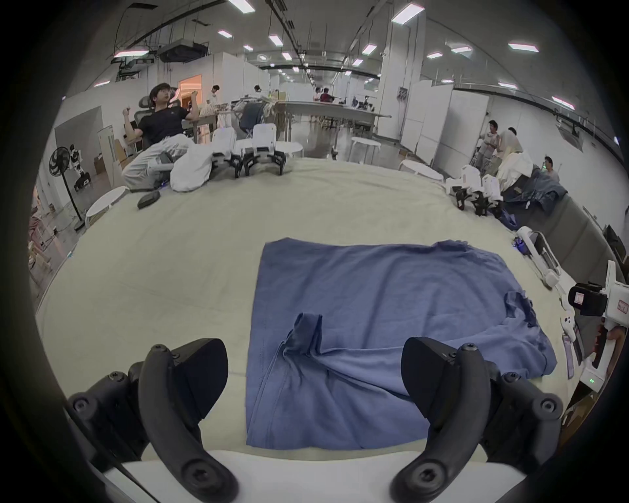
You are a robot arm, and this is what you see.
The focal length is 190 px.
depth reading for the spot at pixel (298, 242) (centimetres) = 33
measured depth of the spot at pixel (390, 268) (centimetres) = 32
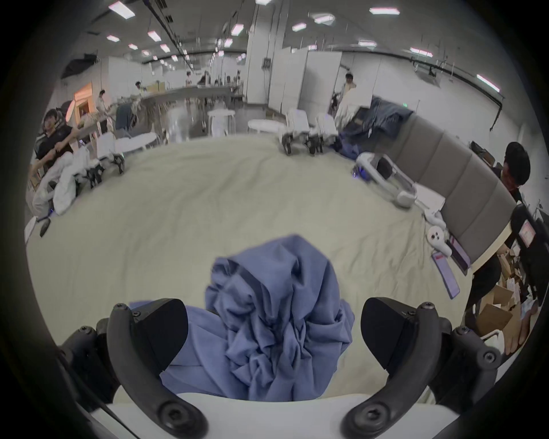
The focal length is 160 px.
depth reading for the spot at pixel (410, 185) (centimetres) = 46
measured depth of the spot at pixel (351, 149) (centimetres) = 74
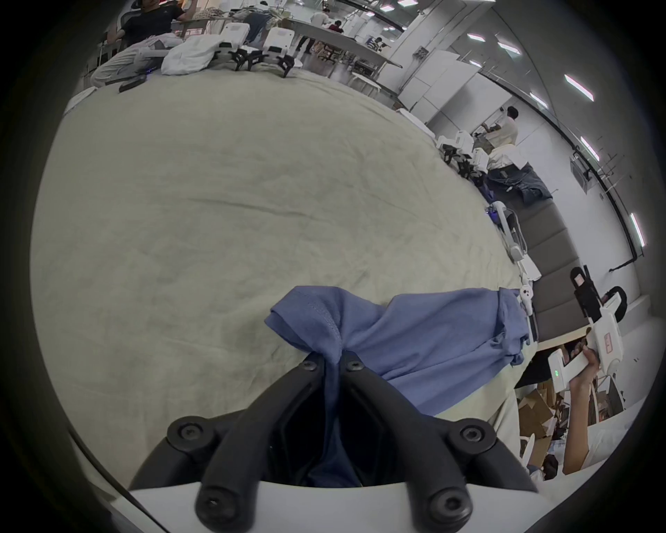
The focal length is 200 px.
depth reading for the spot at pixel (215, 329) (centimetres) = 13
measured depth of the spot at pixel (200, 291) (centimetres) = 13
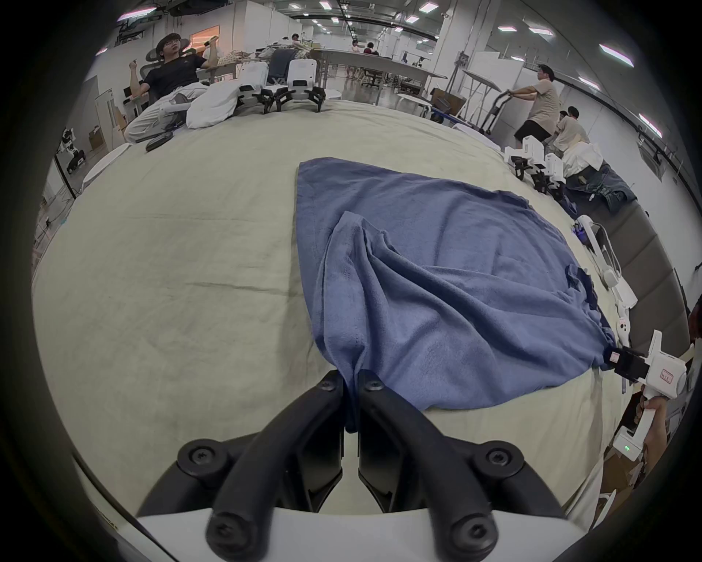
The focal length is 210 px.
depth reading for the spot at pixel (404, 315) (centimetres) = 16
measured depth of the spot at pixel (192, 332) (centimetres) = 13
